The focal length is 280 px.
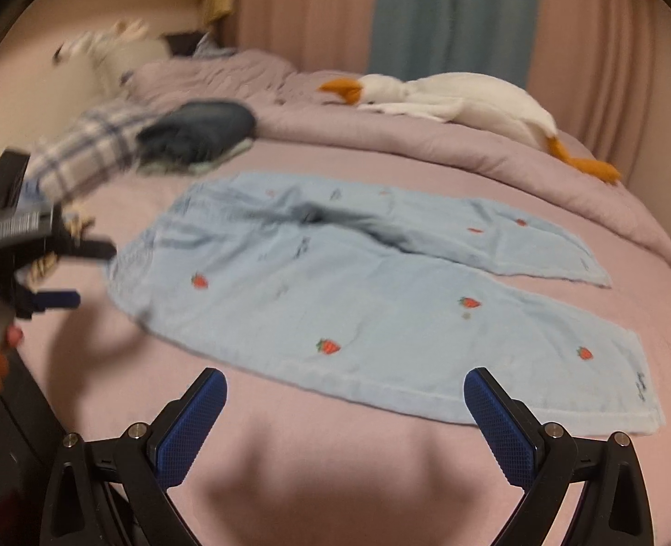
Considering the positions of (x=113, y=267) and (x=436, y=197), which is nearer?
(x=113, y=267)

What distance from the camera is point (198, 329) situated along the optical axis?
21.8 cm

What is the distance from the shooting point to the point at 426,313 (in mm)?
237

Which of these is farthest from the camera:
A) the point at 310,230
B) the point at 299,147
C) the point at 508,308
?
the point at 299,147

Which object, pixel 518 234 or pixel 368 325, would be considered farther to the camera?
pixel 518 234

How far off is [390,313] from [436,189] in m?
0.296

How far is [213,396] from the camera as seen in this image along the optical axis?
92 mm

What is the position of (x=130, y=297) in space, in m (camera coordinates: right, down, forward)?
(-0.214, 0.022, 0.238)

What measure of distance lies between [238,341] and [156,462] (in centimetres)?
16.3

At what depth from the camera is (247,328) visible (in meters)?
0.222

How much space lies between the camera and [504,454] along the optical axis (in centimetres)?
6.4

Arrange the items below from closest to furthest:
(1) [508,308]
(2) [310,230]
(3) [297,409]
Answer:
(3) [297,409] → (1) [508,308] → (2) [310,230]

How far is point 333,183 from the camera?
15.35 inches

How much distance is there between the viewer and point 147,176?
0.483m

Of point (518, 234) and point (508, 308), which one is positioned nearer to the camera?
point (508, 308)

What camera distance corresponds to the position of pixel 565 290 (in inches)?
10.60

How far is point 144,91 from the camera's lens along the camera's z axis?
0.610 m

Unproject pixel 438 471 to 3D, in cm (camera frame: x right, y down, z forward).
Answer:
(6.6, 12.8, 14.2)

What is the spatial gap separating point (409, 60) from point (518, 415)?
4.529 feet

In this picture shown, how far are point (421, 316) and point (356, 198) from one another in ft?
0.608

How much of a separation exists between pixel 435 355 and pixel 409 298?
0.060 meters

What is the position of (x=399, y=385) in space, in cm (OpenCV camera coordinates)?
(4.5, 8.0, 18.8)

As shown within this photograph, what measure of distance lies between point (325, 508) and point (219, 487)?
0.223 ft
